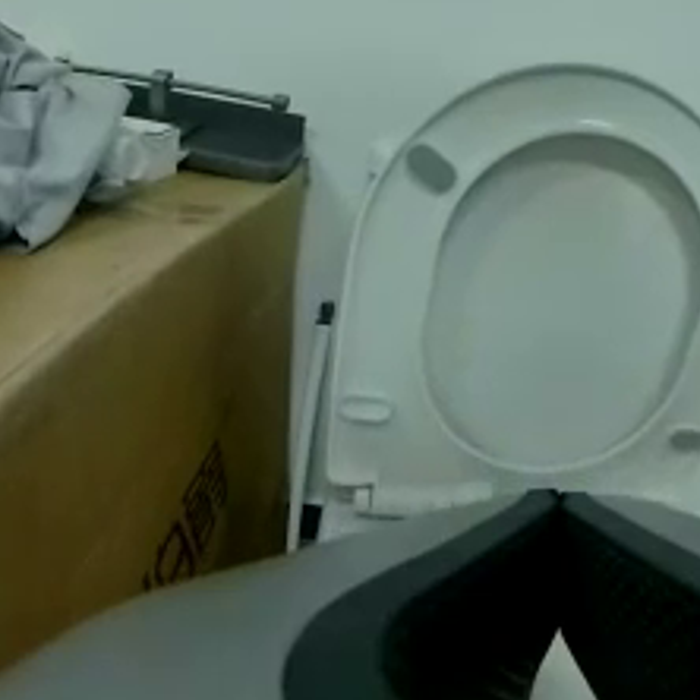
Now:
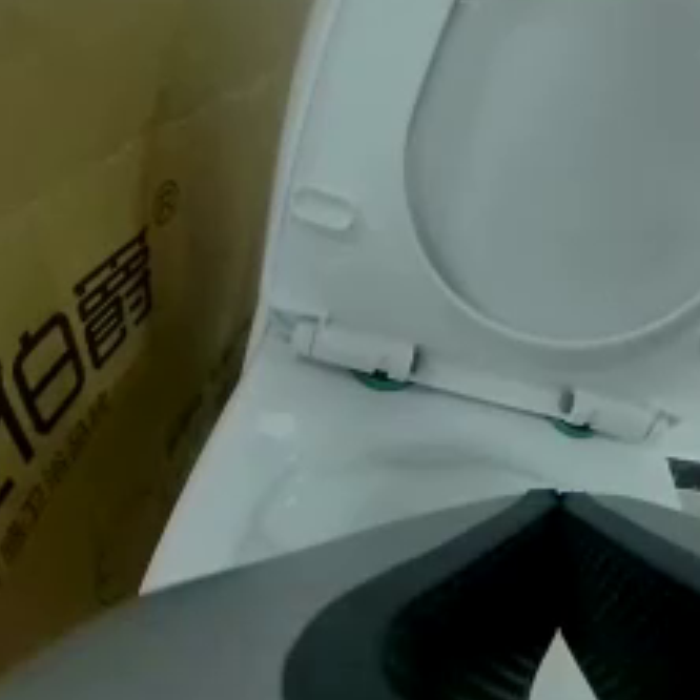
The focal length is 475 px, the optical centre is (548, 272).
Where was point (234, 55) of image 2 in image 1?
[257, 280]
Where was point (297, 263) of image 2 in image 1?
[350, 448]
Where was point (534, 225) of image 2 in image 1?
[524, 385]
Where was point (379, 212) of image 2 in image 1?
[409, 403]
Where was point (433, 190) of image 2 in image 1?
[445, 377]
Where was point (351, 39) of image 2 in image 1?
[367, 286]
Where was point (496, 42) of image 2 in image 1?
[473, 265]
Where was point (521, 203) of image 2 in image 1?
[512, 372]
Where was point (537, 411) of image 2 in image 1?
hidden
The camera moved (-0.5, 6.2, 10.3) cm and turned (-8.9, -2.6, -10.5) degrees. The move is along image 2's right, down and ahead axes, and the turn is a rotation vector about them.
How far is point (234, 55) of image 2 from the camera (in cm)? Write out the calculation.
Same point in image 1: (257, 280)
Lens distortion: too large to triangulate
Estimated depth ≈ 30.9 cm
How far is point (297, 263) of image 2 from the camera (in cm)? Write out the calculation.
Same point in image 1: (350, 448)
Lens distortion: too large to triangulate
Estimated depth ≈ 28.4 cm
